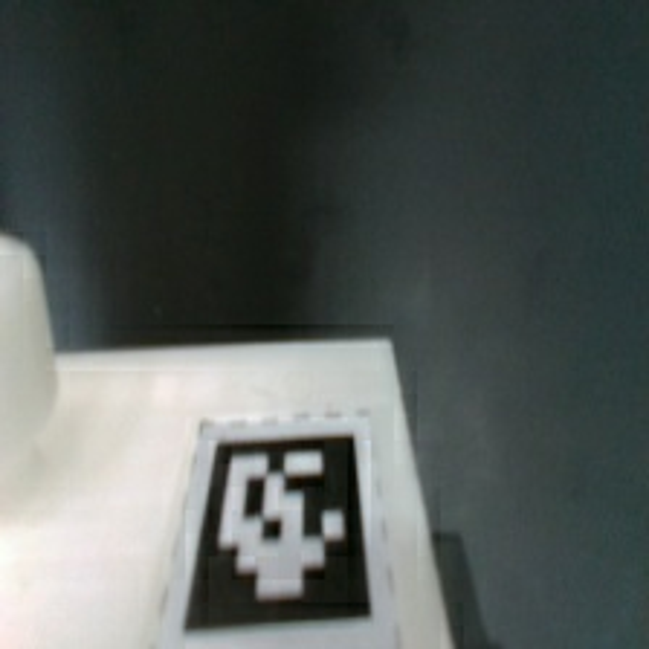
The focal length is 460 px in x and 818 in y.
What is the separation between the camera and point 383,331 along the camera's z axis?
0.14 meters

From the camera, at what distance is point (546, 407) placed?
14.6cm

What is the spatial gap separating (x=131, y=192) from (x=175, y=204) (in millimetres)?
11

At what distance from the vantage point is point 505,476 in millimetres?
151

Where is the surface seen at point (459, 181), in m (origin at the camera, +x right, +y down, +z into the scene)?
(0.036, -0.021, 0.126)

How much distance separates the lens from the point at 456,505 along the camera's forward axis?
0.15 meters

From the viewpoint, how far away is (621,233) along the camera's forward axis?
0.435ft

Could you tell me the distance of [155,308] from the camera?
0.13 metres

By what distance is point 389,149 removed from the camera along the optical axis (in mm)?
123

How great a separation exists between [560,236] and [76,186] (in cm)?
13.3

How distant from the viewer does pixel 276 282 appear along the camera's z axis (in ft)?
0.43

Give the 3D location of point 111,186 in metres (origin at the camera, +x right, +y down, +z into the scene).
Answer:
(-0.057, -0.020, 0.121)

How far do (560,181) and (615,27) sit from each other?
0.082ft

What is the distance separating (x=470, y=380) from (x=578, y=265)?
36mm

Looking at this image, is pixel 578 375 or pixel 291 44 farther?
pixel 578 375

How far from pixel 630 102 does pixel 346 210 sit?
7.8cm

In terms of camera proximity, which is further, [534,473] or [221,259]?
[534,473]

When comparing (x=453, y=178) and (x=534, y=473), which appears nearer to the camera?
(x=453, y=178)

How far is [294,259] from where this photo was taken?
129 millimetres

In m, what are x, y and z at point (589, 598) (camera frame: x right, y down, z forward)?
(0.094, 0.057, 0.166)

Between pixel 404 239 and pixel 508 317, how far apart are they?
1.40 inches
